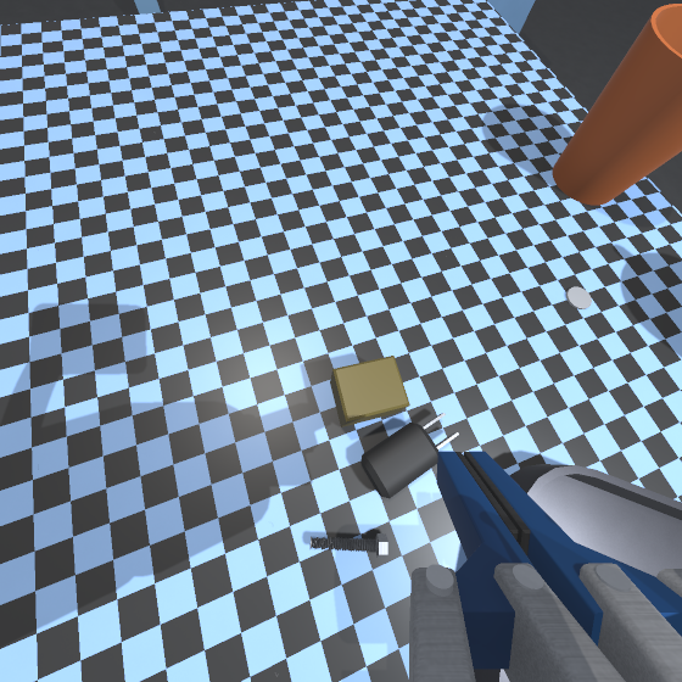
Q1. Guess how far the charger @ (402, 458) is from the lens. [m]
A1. It's about 0.159 m away.

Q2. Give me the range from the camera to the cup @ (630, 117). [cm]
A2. Depth: 20.4 cm.

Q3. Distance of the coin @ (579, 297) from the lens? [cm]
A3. The coin @ (579, 297) sits about 22.6 cm away.

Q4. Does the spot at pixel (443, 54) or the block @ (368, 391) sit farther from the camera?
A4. The spot at pixel (443, 54) is more distant.

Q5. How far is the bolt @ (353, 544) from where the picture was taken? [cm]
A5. Somewhere near 15.4 cm.

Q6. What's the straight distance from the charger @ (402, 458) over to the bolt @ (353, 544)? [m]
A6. 0.050 m or so.

